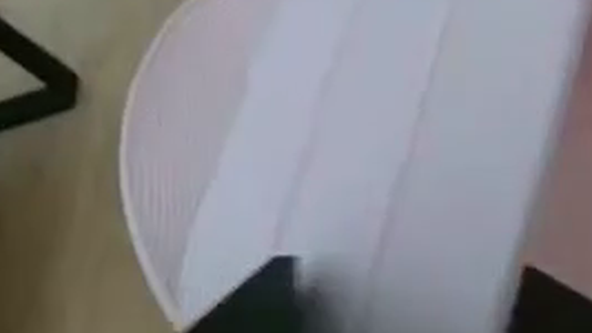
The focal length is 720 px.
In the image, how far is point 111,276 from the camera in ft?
0.655

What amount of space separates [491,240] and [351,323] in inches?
0.87

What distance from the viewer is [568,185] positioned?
0.146m

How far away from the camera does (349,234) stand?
0.100m

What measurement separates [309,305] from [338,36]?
0.147 ft

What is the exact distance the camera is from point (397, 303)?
0.092m

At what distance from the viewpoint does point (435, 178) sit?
0.310 ft

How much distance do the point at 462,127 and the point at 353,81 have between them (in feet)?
0.073

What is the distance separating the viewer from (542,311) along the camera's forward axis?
0.086 m

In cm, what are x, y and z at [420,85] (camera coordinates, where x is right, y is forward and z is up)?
(1.8, 10.1, 1.2)

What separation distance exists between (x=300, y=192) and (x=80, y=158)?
0.439 feet

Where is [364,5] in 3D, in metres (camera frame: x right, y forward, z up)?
(0.011, 0.117, 0.026)

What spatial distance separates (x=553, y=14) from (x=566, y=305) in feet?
0.123

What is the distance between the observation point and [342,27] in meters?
0.119

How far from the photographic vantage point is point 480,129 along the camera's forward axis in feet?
0.304

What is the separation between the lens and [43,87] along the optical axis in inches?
9.43

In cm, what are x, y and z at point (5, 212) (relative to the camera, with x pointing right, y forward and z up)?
(-9.1, 23.0, -1.4)

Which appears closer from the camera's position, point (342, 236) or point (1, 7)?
point (342, 236)
